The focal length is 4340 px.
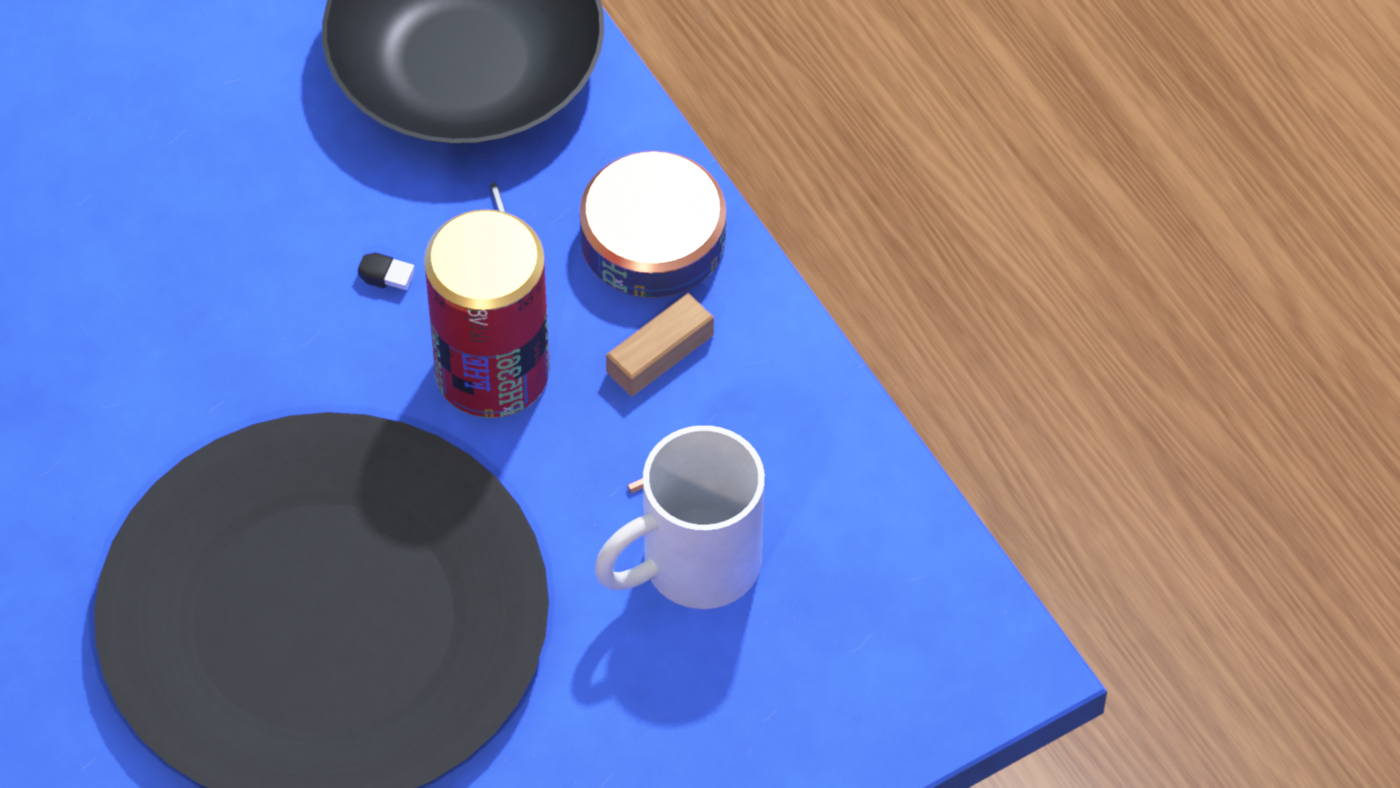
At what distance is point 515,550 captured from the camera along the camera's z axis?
241.4 centimetres

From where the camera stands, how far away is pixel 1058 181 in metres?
3.397

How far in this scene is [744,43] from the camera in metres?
3.467

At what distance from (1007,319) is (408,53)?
0.844 metres

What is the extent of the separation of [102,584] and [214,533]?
0.071m

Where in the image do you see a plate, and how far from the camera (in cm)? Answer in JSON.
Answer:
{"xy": [321, 607], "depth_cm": 240.7}

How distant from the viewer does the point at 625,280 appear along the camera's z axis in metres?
2.504

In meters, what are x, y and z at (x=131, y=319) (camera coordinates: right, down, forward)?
(-0.329, -0.043, 2.511)

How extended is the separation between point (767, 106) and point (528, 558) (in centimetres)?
108.3

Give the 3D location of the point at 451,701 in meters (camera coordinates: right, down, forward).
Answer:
(-0.136, 0.168, 2.369)

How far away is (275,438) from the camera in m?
2.452

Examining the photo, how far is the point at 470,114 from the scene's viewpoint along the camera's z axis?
8.475 feet

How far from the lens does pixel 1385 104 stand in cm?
343.7

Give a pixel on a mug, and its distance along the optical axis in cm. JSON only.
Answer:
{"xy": [695, 520], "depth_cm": 243.7}

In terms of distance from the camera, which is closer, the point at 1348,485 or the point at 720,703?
the point at 720,703

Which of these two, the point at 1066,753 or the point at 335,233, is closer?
the point at 335,233

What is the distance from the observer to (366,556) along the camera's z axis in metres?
2.424

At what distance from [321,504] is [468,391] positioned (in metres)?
0.104

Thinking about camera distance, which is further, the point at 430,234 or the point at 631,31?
the point at 631,31
